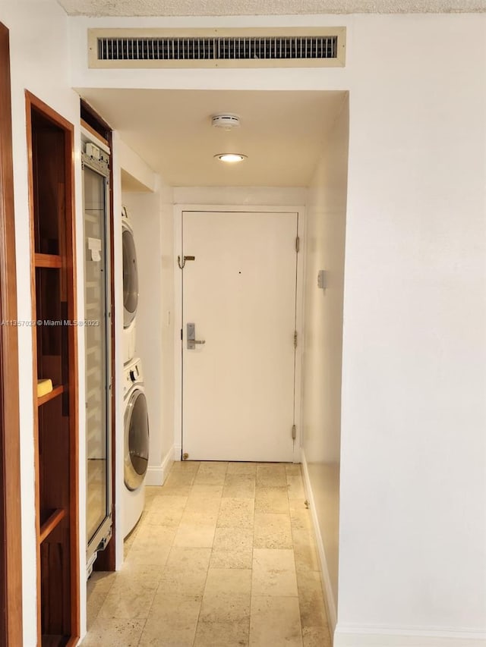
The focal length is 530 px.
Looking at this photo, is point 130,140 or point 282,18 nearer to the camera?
point 282,18

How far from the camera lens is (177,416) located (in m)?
4.27

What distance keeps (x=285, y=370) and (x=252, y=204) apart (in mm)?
1341

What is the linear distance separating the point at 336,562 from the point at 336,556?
0.03 meters

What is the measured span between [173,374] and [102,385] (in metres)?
1.66

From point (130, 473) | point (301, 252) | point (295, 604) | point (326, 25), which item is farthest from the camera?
point (301, 252)

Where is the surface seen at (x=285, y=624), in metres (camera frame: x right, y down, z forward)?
(0.18, 1.31, 2.28)

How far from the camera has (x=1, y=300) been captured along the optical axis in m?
1.48

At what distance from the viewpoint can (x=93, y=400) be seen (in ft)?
8.07

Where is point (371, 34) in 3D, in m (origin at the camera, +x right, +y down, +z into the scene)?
(0.47, -1.05, 1.91)

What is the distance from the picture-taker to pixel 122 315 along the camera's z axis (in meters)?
2.71

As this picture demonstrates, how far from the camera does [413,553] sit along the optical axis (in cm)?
204

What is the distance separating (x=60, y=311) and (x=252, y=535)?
72.8 inches

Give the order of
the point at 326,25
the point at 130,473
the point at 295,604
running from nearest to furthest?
the point at 326,25 < the point at 295,604 < the point at 130,473

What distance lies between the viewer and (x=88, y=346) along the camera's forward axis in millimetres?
2363

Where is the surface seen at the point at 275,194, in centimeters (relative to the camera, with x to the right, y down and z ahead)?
(25, -101, 410)

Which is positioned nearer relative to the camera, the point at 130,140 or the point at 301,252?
the point at 130,140

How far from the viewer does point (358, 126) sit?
194 centimetres

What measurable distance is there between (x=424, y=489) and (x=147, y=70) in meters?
1.91

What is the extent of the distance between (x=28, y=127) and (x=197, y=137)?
114 centimetres

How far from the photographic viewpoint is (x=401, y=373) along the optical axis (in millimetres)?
2006

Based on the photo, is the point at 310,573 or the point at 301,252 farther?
the point at 301,252

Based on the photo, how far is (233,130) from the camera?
2465 millimetres
